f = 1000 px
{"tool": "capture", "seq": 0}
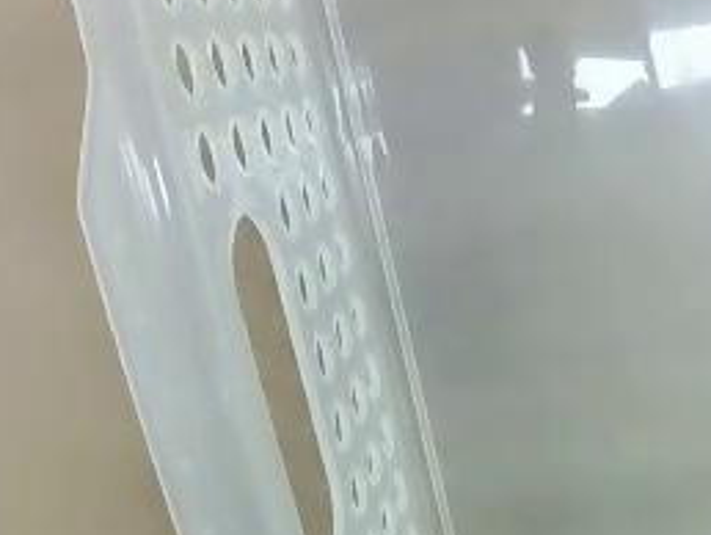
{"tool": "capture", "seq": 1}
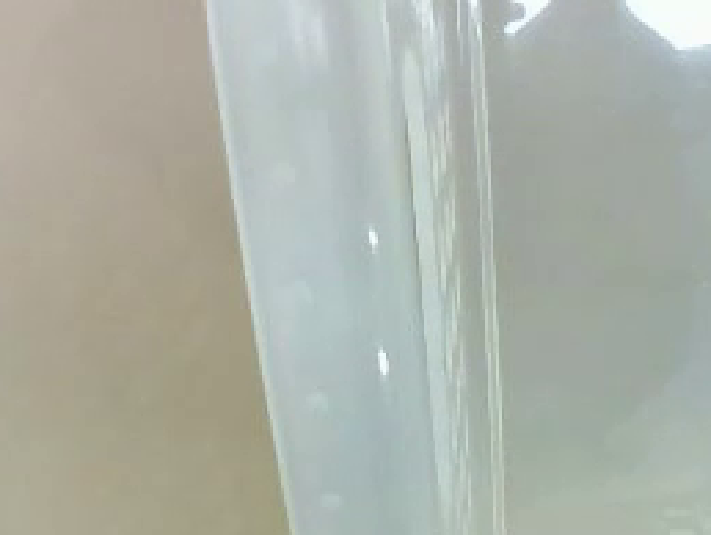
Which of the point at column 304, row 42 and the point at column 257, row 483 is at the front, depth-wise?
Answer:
Of the point at column 304, row 42 and the point at column 257, row 483, the one in front from the camera's view is the point at column 304, row 42.
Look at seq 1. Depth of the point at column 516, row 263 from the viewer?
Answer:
The distance between the lens and the point at column 516, row 263 is 19.3 cm.
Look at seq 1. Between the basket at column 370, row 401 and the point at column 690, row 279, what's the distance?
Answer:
The real-world distance between the basket at column 370, row 401 and the point at column 690, row 279 is approximately 11.5 cm.
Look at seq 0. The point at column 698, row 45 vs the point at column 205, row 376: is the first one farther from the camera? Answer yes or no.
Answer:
Yes.
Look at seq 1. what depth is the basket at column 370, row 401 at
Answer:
The camera depth at the basket at column 370, row 401 is 9.0 cm.
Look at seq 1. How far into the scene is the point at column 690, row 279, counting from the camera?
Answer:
In camera coordinates, the point at column 690, row 279 has a depth of 18.6 cm.
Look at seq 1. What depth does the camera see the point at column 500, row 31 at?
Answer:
The point at column 500, row 31 lies at roughly 17.8 cm from the camera.
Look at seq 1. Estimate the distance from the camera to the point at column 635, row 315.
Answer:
The distance between the lens and the point at column 635, row 315 is 19.2 cm.
